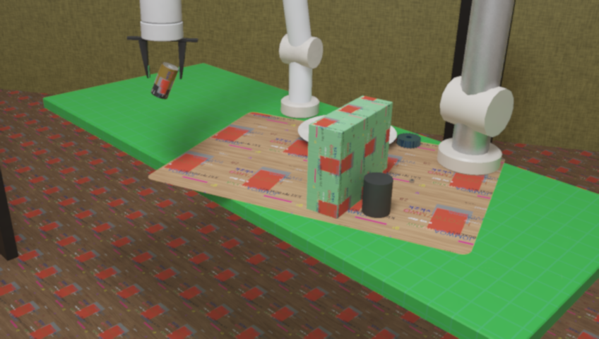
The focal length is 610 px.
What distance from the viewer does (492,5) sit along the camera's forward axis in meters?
1.145

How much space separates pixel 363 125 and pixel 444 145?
310 millimetres

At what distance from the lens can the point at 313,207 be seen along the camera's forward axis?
1109 mm

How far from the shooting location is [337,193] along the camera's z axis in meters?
1.067

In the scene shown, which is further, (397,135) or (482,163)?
(397,135)

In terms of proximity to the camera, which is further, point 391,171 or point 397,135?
point 397,135

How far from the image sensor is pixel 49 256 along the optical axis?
2.632 metres

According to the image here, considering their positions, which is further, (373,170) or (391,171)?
(391,171)

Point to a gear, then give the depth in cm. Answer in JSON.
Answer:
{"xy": [408, 140], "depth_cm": 138.1}

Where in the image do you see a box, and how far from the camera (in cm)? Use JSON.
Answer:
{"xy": [346, 154], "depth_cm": 105.3}

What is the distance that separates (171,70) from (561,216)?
75.8 centimetres

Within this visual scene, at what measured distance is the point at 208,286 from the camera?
8.079 feet

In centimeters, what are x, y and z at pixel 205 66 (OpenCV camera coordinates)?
(-29.9, -32.9, 196.1)

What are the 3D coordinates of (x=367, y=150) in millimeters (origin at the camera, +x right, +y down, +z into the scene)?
(125, -34, 1124)

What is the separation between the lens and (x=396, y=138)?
4.733 ft

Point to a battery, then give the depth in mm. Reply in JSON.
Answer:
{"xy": [164, 80], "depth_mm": 1123}

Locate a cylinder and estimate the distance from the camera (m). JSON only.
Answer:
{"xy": [377, 195], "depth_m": 1.075}

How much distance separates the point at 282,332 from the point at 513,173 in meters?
1.219

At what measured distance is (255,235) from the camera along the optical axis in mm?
2823

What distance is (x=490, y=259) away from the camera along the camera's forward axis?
981mm

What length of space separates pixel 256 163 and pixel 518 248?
0.554 meters
